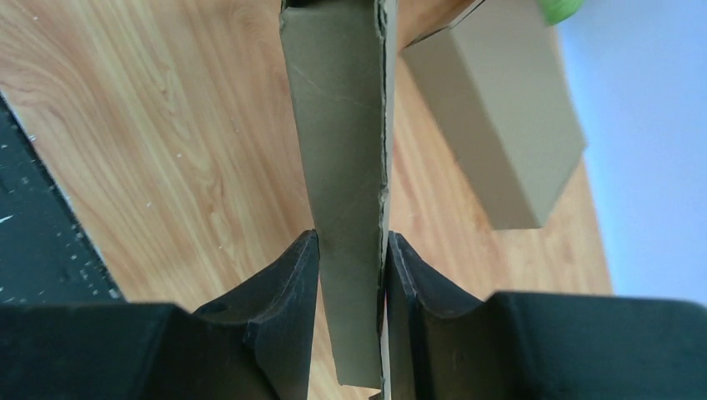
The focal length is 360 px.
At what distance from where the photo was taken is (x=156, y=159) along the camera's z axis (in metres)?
0.244

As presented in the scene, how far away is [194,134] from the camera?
0.849ft

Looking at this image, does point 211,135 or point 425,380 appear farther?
point 211,135

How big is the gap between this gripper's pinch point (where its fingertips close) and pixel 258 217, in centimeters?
15.2

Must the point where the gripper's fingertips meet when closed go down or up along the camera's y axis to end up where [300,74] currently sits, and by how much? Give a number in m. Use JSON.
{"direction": "up", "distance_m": 0.048}

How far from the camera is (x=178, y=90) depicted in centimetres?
25.3

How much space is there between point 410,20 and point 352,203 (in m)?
0.346

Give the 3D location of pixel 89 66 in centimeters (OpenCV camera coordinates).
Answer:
(-16.4, -8.3, 22.3)

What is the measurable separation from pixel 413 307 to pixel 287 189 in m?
0.238

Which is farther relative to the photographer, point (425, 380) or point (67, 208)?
point (67, 208)

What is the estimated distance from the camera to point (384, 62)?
0.084m

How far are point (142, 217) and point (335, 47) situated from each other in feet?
0.694

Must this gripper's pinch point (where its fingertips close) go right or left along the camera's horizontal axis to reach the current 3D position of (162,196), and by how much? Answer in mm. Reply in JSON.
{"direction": "left", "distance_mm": 123}

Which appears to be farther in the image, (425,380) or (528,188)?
(528,188)

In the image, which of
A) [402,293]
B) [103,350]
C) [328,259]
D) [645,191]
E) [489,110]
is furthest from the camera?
[645,191]

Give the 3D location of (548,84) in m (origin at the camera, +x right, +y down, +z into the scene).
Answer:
(0.247, -0.142, 0.443)

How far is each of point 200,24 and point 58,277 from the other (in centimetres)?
19.4

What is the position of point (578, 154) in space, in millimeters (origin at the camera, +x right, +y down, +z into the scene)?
(313, -60, 486)

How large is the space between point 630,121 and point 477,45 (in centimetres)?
41.6

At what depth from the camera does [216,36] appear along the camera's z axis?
0.883 ft

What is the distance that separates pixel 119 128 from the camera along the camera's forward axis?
9.12 inches

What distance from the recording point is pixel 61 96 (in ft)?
0.704

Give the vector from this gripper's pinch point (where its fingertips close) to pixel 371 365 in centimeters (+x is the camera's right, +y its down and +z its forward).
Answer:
(1.6, 5.8, 1.2)

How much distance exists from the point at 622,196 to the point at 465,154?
43.3cm

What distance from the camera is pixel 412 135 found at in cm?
38.9

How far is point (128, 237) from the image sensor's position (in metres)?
0.233

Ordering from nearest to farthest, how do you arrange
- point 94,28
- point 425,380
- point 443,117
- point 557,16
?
point 425,380
point 94,28
point 443,117
point 557,16
